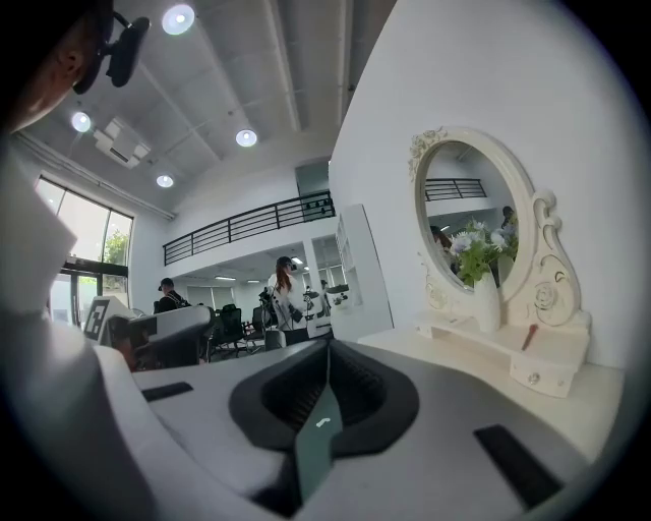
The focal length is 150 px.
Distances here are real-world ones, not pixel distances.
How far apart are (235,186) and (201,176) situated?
165.3 cm

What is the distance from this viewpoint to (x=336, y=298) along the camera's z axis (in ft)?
6.58

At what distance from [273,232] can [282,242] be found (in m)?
0.38

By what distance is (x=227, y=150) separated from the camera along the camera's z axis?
3.69 metres

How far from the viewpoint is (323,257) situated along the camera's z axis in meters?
4.33

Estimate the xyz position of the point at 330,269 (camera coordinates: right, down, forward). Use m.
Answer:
(0.045, 0.137, 4.543)

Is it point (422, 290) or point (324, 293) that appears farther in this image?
point (324, 293)

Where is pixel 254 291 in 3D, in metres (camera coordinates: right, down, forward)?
(-2.739, 1.003, 5.359)

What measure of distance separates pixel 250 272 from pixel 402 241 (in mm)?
5263

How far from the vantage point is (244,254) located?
359.5 cm

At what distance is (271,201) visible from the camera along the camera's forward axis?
3.91 m

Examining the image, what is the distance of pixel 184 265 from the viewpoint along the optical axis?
11.771 feet

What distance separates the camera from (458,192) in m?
0.45

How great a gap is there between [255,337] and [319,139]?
5670 mm

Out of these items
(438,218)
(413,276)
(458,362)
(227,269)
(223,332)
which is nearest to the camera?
(458,362)

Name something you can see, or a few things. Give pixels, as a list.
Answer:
- mirror (469, 220)

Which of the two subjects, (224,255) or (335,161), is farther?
(224,255)

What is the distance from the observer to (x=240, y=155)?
12.971 ft
